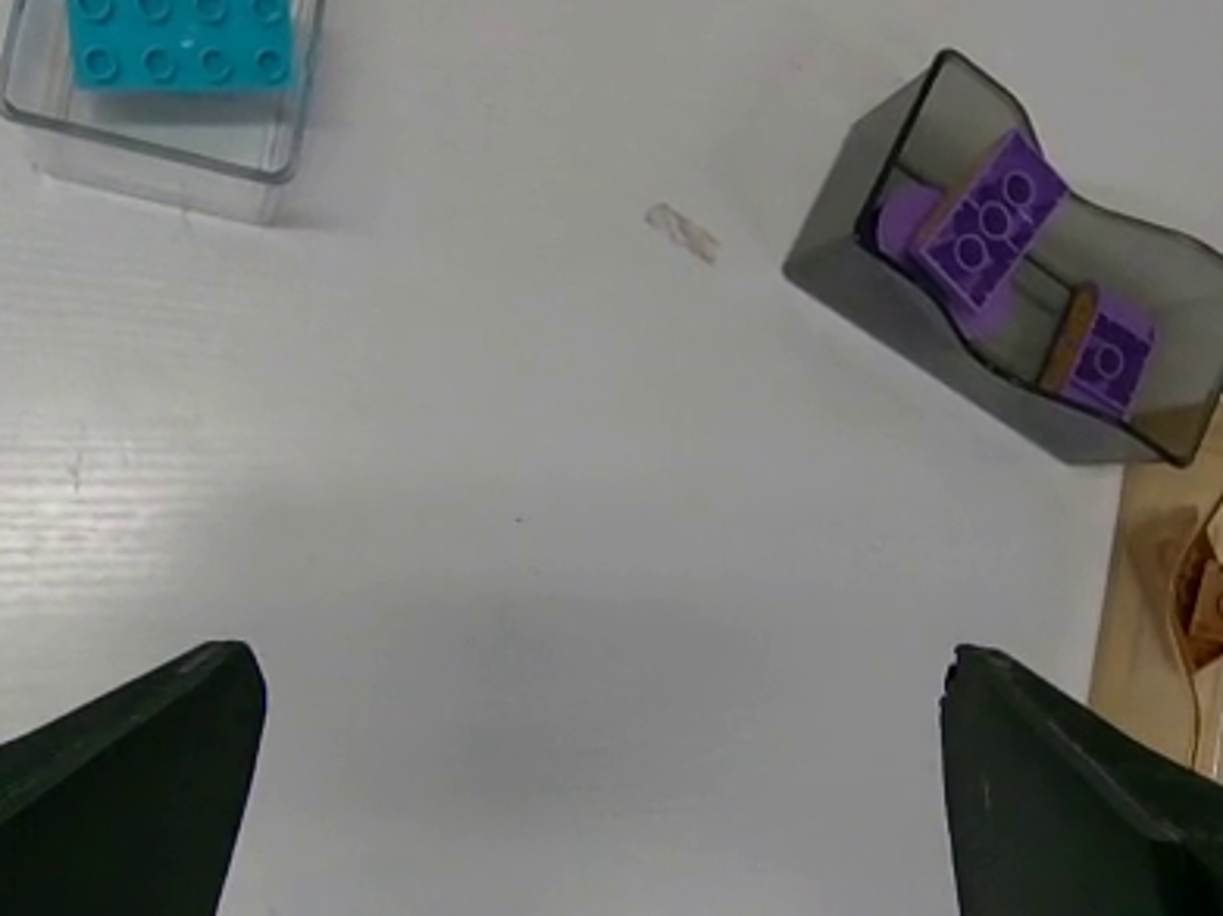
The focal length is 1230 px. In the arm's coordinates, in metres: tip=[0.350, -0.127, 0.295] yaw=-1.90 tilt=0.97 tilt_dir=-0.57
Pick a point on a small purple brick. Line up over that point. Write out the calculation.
Small purple brick: pixel (983, 229)
Going straight down, the gripper lands at: (324, 626)
Gap right in the picture ≈ 0.219 m
Gap up in the picture ≈ 0.142 m
Picture right, in the arm's axes = (cos(yaw), sin(yaw)) = (cos(-1.90), sin(-1.90)) = (-0.323, -0.946)
Picture up, in the arm's axes = (-sin(yaw), cos(yaw)) = (0.946, -0.323)
Move = gap right * picture right + gap up * picture up = 0.219 * (-0.323, -0.946) + 0.142 * (0.946, -0.323) = (0.064, -0.253) m
Target = tip + move = (0.350, -0.127) + (0.064, -0.253) = (0.414, -0.380) m
Distance to move = sqrt(0.064^2 + (-0.253)^2) = 0.261 m
Lined up before moving (within 0.02 m)? 0.261 >= 0.02, so no
